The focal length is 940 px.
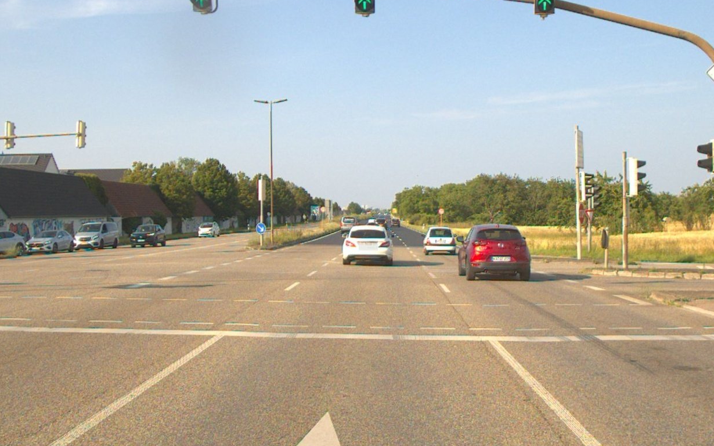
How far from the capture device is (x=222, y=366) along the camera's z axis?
10.4 m

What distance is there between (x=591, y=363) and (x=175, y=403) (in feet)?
16.3

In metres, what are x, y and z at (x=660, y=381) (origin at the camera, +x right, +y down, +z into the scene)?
(3.12, 1.56, 9.63)

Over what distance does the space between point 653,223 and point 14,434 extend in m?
71.2

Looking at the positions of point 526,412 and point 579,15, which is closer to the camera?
point 526,412

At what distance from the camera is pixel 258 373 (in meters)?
10.1

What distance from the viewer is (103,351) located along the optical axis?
1145 cm

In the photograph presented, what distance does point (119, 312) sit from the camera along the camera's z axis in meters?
16.5

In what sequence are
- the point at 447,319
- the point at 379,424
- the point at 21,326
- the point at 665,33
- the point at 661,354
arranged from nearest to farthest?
1. the point at 379,424
2. the point at 661,354
3. the point at 21,326
4. the point at 447,319
5. the point at 665,33

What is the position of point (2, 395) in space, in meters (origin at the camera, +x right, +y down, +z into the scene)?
(-3.21, 1.50, 8.52)

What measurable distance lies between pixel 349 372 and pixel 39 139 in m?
35.9

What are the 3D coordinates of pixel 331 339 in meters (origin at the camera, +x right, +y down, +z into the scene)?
(-0.36, 1.55, 13.08)

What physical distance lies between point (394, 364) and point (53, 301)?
992 centimetres

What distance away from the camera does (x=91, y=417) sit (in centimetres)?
754

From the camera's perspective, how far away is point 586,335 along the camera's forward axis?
45.1ft

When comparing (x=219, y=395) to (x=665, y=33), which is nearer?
(x=219, y=395)

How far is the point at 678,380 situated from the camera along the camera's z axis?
9.76 metres

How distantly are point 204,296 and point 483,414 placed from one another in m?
13.3

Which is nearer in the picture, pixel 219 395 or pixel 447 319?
pixel 219 395

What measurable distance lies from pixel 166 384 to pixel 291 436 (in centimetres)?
263

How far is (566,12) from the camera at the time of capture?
18.2m

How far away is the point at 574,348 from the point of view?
40.6ft

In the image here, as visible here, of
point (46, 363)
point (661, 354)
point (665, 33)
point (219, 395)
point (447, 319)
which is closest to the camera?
point (219, 395)
